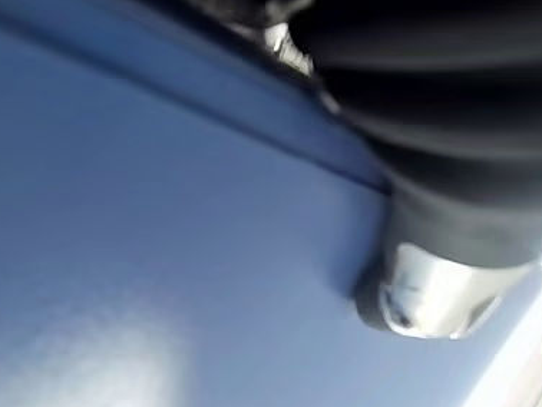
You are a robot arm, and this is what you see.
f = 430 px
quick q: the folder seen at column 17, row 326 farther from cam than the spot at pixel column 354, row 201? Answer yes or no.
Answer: no
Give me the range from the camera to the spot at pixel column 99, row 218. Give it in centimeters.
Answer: approx. 5.4 centimeters
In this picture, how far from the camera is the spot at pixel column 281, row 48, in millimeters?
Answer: approx. 66 millimeters
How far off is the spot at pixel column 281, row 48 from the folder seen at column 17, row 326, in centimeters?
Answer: approx. 5.3 centimeters
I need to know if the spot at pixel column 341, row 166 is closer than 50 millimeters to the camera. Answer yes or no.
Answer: no
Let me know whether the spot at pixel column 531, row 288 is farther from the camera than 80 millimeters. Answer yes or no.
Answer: yes
